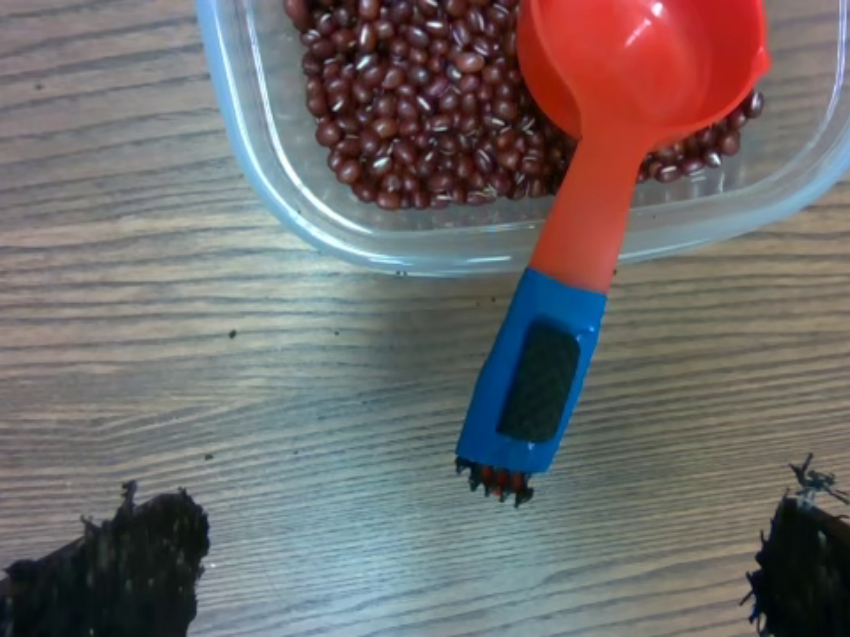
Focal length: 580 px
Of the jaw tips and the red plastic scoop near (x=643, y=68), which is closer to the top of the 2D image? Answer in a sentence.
The red plastic scoop near (x=643, y=68) is nearer the top of the 2D image than the jaw tips.
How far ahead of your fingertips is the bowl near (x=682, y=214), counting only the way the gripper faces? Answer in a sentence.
That'd be 7.1cm.
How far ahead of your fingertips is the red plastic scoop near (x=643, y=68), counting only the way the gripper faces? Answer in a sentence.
That'd be 8.2cm.
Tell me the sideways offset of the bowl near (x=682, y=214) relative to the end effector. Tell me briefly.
Roughly 4.8cm right.
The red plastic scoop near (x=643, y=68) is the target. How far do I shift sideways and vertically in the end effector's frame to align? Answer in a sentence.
It's 3.7cm right and 6.8cm up.
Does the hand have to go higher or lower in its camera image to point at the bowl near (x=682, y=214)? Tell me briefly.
Direction: up.
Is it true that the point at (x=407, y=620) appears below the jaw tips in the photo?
Yes.
